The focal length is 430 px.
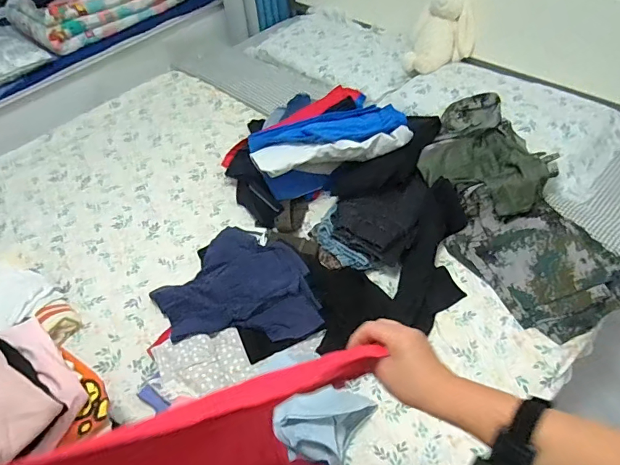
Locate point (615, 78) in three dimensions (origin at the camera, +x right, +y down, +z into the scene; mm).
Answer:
(1003, -504, 1433)

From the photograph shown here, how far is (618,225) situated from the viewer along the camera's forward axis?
1174 millimetres

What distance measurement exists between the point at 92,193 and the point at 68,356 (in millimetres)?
717

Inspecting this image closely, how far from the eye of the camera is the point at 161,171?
148.1 centimetres

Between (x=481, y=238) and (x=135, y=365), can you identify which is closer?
(x=135, y=365)

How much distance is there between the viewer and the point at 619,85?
1.434 meters

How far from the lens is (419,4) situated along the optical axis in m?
1.754

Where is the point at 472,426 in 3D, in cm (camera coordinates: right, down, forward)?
(15.4, 18.3, 40.7)

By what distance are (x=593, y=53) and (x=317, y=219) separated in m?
1.077

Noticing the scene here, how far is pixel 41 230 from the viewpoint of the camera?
133.1 centimetres

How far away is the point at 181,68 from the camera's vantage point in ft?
6.204

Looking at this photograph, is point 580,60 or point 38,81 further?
point 38,81

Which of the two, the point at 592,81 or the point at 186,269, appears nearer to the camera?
the point at 186,269

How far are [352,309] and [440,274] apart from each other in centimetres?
27.4

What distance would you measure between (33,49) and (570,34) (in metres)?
1.976

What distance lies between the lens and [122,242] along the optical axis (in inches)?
50.15

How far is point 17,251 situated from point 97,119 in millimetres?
660

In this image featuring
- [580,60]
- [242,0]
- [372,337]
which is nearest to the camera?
[372,337]

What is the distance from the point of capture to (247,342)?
3.362 feet

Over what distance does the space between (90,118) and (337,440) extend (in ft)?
4.981

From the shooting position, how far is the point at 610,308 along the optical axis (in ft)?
3.297

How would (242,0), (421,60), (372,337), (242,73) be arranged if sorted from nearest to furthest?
(372,337) < (421,60) < (242,73) < (242,0)

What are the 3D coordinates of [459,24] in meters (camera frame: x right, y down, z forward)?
(0.553, -0.767, 1.616)
